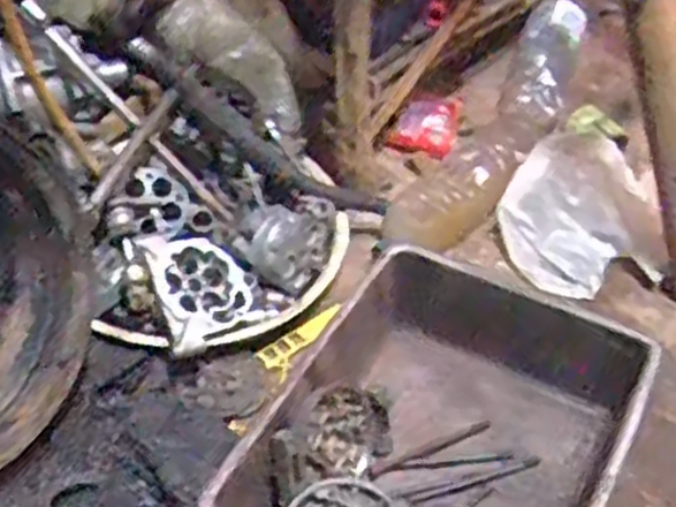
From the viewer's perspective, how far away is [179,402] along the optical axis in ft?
3.147

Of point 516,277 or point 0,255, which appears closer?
point 0,255

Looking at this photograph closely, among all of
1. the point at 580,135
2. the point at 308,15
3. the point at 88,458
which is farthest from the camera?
the point at 580,135

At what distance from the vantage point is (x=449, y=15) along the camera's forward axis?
1213 mm

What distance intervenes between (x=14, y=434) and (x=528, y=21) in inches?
36.66

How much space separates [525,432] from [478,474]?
0.230 ft

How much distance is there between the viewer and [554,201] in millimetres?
1137

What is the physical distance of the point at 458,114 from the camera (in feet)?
4.219

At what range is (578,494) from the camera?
0.921 metres

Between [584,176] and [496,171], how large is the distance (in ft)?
0.367

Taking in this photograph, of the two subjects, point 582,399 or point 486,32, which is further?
point 486,32

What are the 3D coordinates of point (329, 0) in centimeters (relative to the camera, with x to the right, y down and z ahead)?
(-0.9, -29.1, 103.0)

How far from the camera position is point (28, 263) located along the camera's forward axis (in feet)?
3.015

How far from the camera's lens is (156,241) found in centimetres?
97.6

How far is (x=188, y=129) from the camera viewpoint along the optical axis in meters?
1.084

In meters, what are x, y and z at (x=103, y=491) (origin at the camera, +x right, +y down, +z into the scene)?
(-0.228, 0.231, 0.868)

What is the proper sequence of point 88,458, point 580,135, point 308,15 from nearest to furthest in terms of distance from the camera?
point 88,458
point 308,15
point 580,135

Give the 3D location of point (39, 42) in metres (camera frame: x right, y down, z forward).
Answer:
(-0.330, -0.234, 0.989)

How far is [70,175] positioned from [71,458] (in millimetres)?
308

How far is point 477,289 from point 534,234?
22.1 cm

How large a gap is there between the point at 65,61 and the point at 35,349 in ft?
1.069

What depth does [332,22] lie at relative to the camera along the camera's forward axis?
41.17 inches
